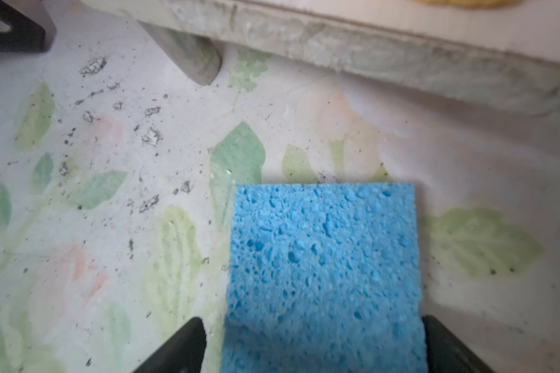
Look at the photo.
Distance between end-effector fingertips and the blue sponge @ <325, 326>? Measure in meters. About 0.010 m from the blue sponge @ <325, 326>.
